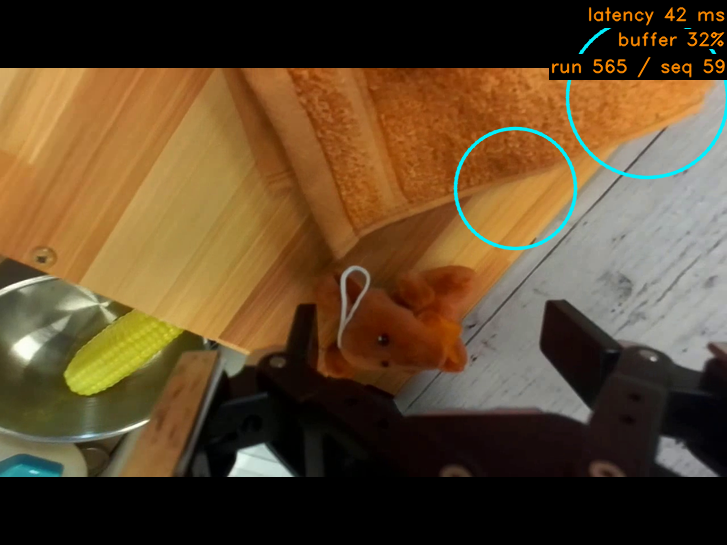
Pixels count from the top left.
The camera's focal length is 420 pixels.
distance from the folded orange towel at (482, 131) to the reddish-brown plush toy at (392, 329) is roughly 86 mm
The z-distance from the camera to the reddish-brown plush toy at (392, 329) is 176 mm.
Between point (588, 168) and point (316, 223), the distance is 135 mm.
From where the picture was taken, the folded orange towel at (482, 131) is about 158 mm away.
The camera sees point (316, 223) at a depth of 178 mm.
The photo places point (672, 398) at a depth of 105 mm.
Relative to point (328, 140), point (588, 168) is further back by 52 mm.
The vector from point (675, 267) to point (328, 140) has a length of 144 mm.
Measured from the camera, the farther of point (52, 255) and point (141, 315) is point (141, 315).
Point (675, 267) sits 165 mm from the camera.
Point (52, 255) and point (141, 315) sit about 107 mm from each other.
